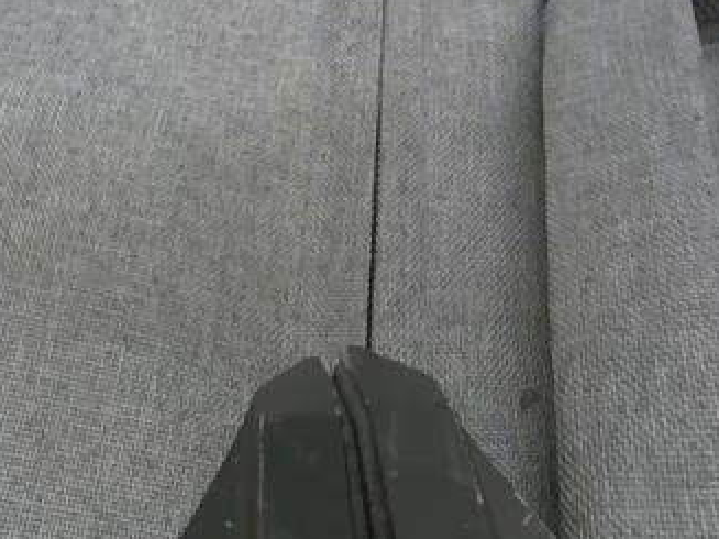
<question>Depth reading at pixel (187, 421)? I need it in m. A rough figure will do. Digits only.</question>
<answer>0.09</answer>
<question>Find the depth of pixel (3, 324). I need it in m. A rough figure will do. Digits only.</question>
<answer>0.10</answer>
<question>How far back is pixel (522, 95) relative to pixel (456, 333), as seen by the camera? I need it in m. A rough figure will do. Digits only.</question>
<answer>0.02</answer>
